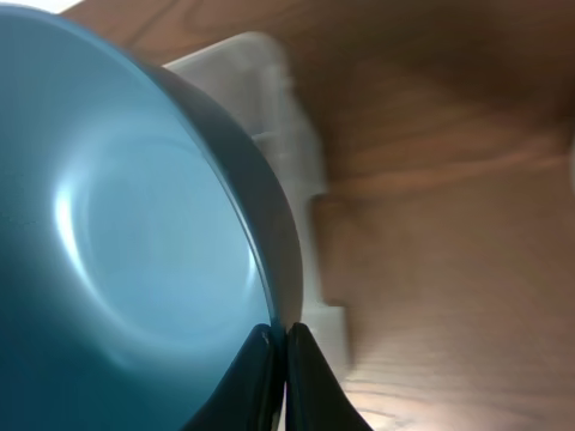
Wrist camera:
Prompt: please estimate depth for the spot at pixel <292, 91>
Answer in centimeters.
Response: 38.0 centimeters

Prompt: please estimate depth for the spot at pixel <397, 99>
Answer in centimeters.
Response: 33.9 centimeters

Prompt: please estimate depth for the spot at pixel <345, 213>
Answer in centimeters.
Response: 34.7 centimeters

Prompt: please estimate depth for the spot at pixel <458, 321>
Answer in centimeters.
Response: 30.3 centimeters

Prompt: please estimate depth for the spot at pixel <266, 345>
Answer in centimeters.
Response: 8.3 centimeters

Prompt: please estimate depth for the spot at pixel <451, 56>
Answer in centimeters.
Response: 32.5 centimeters

